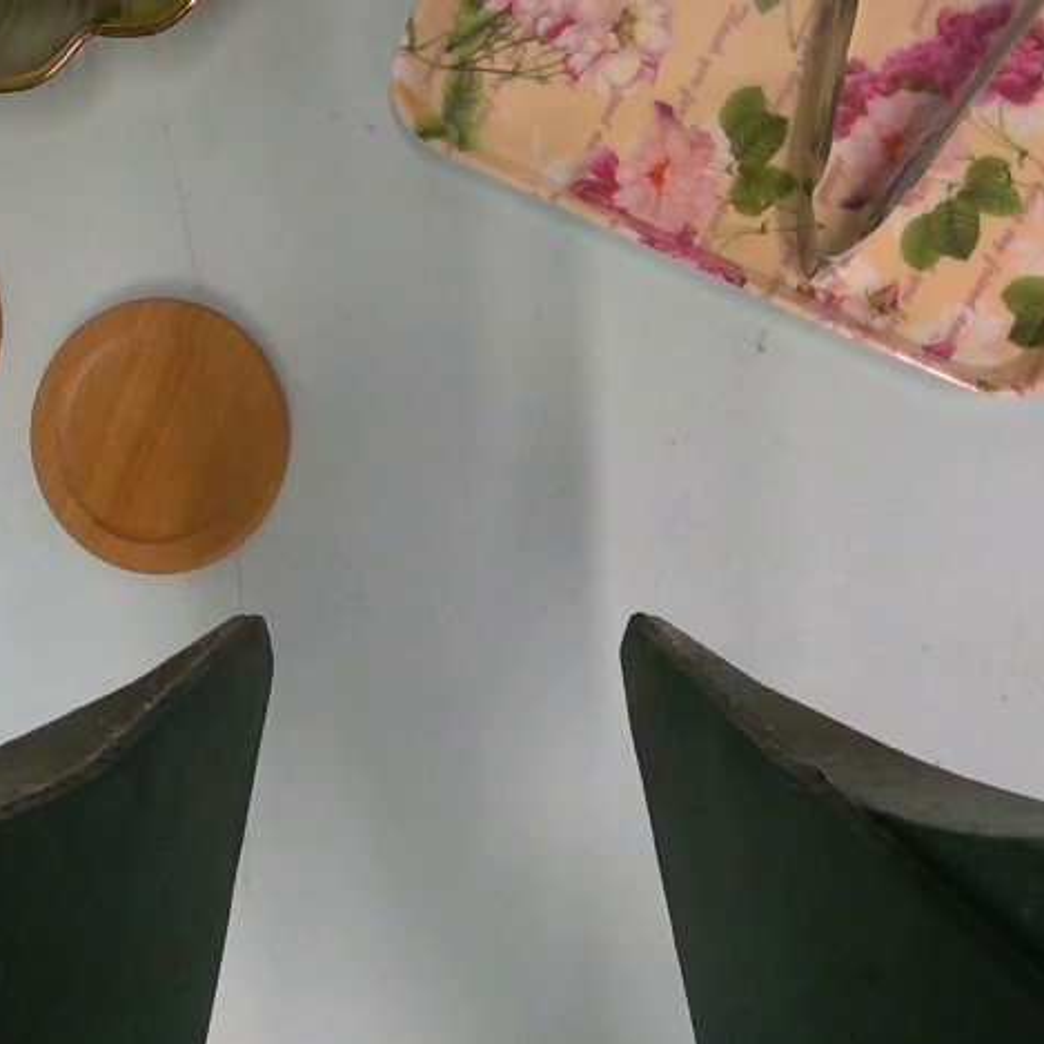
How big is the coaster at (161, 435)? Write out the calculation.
Actual span ≈ 8.9 cm
Opposite edges: (160, 299), (160, 573)
Span in the image = 573 - 299 = 274 px
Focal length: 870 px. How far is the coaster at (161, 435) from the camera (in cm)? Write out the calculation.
Depth = focal length · actual span / span in the image = 870 · 8.9 / 274 = 28.3 cm
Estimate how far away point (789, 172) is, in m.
0.250
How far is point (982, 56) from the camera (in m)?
0.241
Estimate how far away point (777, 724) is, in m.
0.095
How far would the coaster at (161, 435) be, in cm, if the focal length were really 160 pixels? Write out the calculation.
Depth = focal length · actual span / span in the image = 160 · 8.9 / 274 = 5.2 cm
